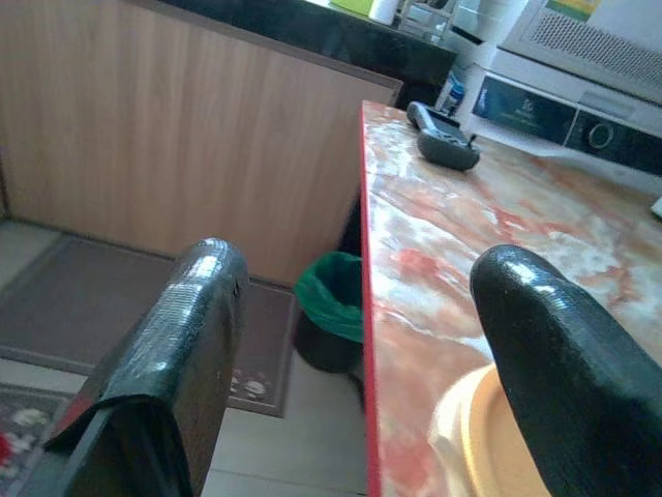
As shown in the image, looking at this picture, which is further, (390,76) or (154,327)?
(390,76)

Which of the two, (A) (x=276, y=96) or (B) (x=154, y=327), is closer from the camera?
(B) (x=154, y=327)

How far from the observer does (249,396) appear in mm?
1002

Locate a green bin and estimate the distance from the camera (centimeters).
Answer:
(331, 312), 93.4 centimeters

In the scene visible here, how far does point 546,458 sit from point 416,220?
0.36 metres

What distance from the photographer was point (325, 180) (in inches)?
43.81

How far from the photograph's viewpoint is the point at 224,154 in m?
1.08

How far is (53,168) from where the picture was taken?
1112 millimetres

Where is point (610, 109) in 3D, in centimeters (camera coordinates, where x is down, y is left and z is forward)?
(-30.2, -59.8, 88.5)

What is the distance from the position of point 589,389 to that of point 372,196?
381mm

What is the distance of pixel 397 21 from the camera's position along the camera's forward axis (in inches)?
38.53

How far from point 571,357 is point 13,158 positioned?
54.91 inches

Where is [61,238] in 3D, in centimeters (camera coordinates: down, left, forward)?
(-3.0, 81.4, 121.5)

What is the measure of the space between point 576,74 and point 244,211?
34.17 inches

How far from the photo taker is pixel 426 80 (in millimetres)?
967

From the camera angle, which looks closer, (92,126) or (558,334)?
(558,334)

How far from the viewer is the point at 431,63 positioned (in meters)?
0.95

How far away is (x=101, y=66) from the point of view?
966 millimetres
